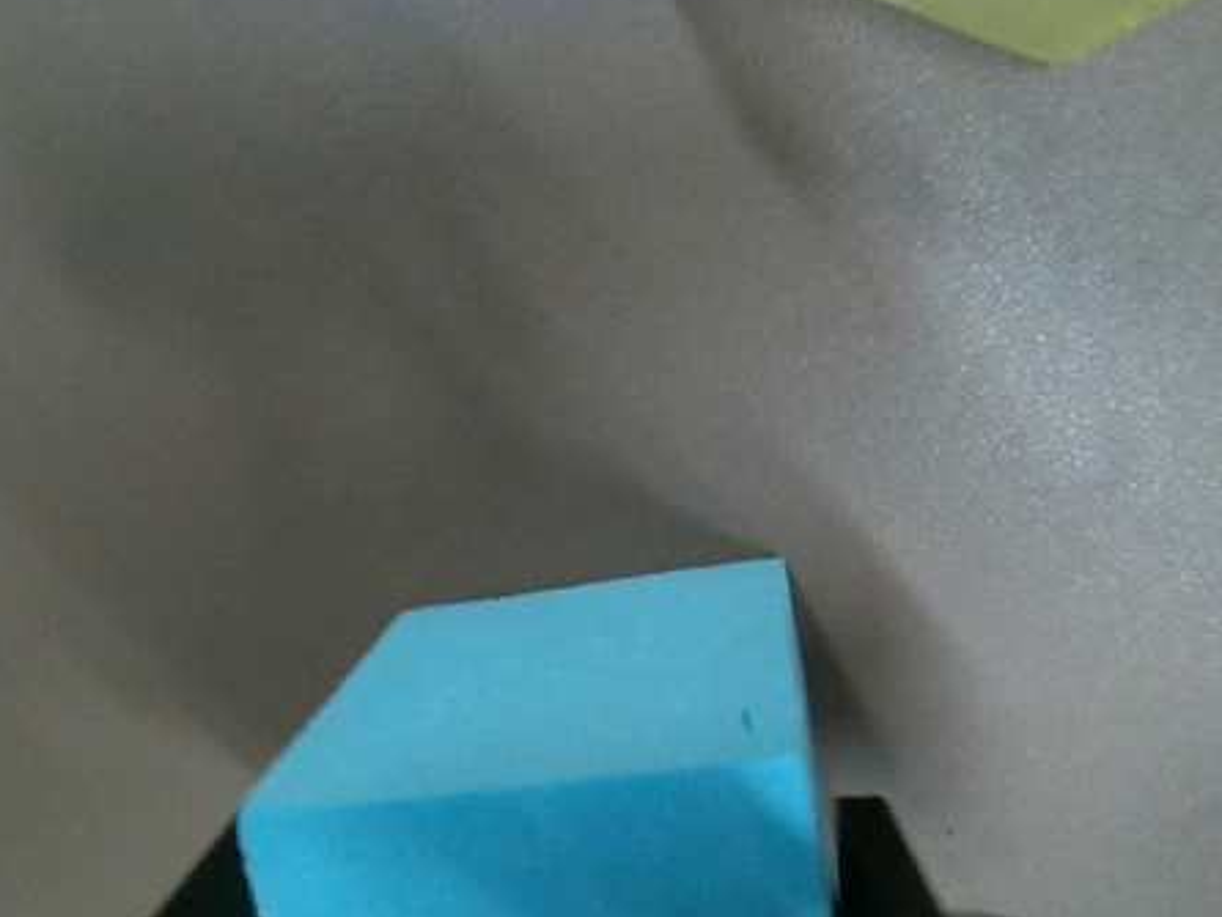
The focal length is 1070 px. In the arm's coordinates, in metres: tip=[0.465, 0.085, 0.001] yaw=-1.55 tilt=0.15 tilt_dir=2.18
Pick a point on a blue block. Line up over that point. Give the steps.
Blue block: pixel (550, 838)
Where the gripper would land: (574, 811)
Error right in the picture: about 0.010 m, after correcting for the viewing angle (in raw pixels, the point is left of the landing spot)
Error up in the picture: about 0.034 m, after correcting for the viewing angle (in raw pixels, the point is below the landing spot)
Picture right, in the arm's axes = (cos(yaw), sin(yaw)) = (cos(-1.55), sin(-1.55)) = (0.021, -1.000)
Picture up, in the arm's axes = (-sin(yaw), cos(yaw)) = (1.000, 0.021)
Move = error right * picture right + error up * picture up = 0.010 * (0.021, -1.000) + 0.034 * (1.000, 0.021) = (0.034, -0.009) m
New position = tip + move = (0.465, 0.085) + (0.034, -0.009) = (0.499, 0.076) m
Distance to move = sqrt(0.034^2 + (-0.009)^2) = 0.035 m
Lined up before moving (within 0.02 m)? 0.035 >= 0.02, so no
